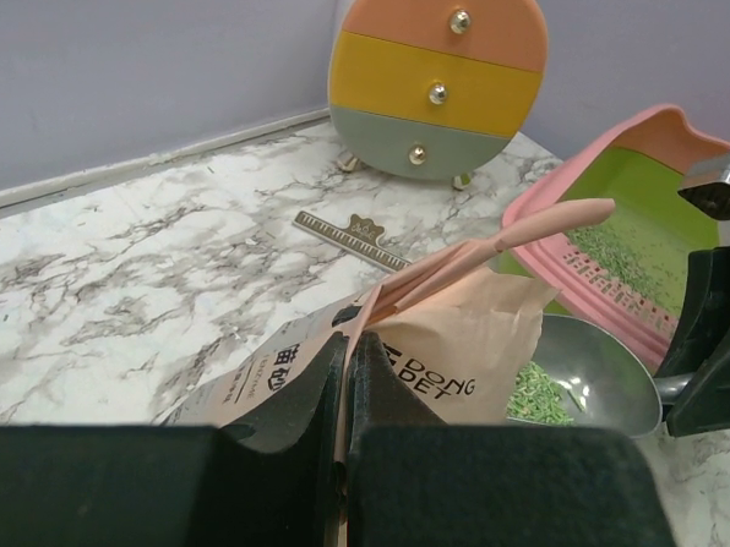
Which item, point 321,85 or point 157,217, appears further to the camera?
point 321,85

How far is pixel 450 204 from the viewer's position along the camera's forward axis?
24.10 inches

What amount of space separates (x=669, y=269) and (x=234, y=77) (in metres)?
0.600

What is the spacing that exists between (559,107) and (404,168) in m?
0.338

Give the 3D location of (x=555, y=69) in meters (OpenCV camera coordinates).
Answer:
(0.294, -0.316, 0.736)

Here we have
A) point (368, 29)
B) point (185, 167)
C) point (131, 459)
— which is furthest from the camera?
point (185, 167)

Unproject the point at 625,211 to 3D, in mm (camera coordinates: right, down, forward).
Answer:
(372, -89, 675)

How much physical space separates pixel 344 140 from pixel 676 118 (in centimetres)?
40.3

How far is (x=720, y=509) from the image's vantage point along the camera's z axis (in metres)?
0.401

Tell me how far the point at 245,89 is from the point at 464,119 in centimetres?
27.6

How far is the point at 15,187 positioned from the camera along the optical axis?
489 millimetres

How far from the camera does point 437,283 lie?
159mm

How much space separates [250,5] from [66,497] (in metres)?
0.606

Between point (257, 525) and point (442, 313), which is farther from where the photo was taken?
point (442, 313)

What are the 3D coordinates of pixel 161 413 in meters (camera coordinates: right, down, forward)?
(-0.155, 0.106, 0.364)

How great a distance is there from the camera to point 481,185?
0.658 metres

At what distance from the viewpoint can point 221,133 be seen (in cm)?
62.2

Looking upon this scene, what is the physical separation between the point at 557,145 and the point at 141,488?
855 mm

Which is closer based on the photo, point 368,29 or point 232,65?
point 368,29

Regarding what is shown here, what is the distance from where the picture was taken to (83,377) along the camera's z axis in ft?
1.217

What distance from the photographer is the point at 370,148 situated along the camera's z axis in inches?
22.45

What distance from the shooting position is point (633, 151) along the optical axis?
64.2 centimetres

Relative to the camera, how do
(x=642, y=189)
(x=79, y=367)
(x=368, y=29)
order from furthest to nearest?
(x=642, y=189) > (x=368, y=29) > (x=79, y=367)
